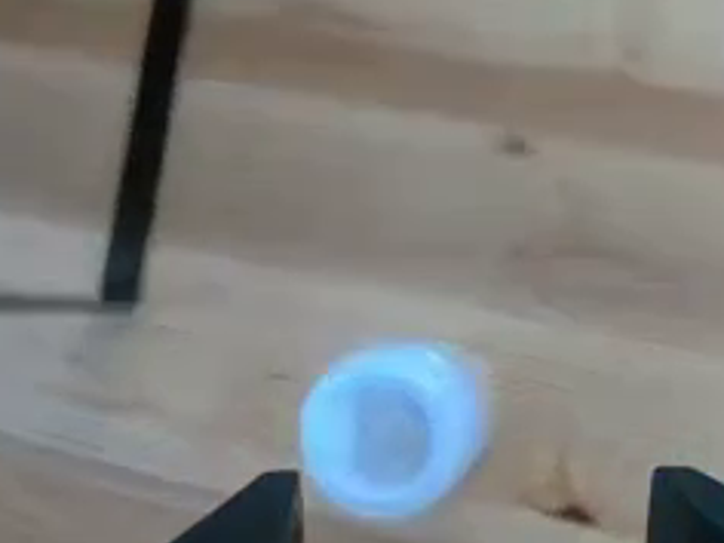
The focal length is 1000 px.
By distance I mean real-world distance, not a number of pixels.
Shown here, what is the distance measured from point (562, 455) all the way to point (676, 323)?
4.1 cm

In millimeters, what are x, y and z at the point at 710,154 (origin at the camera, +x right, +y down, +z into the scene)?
(82, -27, 232)

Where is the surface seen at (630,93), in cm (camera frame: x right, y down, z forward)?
(6.4, -4.2, 23.7)

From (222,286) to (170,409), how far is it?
3.5cm

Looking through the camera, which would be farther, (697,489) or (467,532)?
(467,532)

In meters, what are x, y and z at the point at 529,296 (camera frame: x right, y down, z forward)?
(0.041, 0.006, 0.240)

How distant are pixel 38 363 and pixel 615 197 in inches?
6.11

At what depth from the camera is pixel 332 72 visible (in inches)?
9.99

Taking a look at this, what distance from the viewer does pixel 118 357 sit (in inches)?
10.30

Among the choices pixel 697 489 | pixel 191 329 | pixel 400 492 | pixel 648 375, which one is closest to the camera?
pixel 697 489

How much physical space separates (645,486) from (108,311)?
5.64 inches

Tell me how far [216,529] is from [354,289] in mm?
163

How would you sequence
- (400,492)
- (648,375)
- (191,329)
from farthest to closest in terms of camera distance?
1. (191,329)
2. (648,375)
3. (400,492)

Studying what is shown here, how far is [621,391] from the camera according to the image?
0.23 m

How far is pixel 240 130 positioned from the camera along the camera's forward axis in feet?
0.85

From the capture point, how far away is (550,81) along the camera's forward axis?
24.2 cm

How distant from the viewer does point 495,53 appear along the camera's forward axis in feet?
0.80

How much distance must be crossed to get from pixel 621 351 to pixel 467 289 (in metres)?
0.04

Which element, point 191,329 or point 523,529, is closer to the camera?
point 523,529

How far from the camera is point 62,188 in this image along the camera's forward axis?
0.878ft

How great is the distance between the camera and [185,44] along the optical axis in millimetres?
263

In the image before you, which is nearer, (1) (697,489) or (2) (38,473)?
(1) (697,489)

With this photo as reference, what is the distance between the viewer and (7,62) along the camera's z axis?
27.3cm
